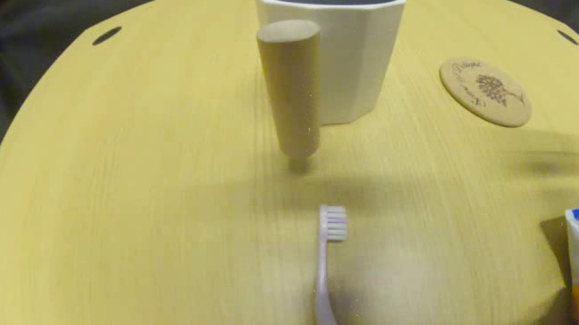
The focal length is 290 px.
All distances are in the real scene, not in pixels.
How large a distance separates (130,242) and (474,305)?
22.8 centimetres

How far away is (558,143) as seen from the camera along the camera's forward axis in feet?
0.593

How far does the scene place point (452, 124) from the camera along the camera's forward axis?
0.639 ft

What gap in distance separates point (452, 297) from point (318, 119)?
13.8 cm

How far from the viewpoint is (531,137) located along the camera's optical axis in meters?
0.186

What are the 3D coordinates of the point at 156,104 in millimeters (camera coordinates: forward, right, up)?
(232, -117, 65)

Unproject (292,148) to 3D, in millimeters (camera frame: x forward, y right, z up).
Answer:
(156, 2, 9)

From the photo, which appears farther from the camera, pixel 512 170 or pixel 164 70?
pixel 164 70

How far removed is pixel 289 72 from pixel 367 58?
0.063 meters

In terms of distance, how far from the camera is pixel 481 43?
25.8 centimetres

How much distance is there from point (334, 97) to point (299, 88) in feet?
0.201

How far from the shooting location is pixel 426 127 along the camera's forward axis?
194 millimetres

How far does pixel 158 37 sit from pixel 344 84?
280mm

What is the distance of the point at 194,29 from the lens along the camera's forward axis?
30.0cm

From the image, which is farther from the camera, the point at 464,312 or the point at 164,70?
the point at 164,70

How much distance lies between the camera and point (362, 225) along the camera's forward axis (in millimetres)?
158

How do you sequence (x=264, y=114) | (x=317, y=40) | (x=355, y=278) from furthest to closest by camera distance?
(x=264, y=114), (x=355, y=278), (x=317, y=40)

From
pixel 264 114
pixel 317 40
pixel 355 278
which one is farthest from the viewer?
pixel 264 114

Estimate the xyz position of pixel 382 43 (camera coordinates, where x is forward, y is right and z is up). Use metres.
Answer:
(0.140, 0.047, 0.078)

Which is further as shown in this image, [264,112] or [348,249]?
[264,112]

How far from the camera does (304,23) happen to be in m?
0.103

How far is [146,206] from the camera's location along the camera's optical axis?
178 millimetres

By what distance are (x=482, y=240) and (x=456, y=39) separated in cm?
25.5
